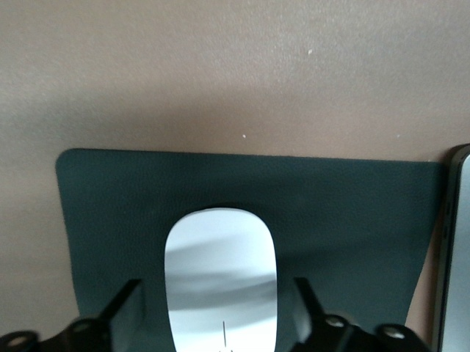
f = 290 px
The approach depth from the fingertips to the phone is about 0.6in.
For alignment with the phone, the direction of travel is right.
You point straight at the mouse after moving 0.1in to the right and 0.6in up.
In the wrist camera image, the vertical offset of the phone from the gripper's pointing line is 1.6in down.
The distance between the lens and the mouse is 5.7in.
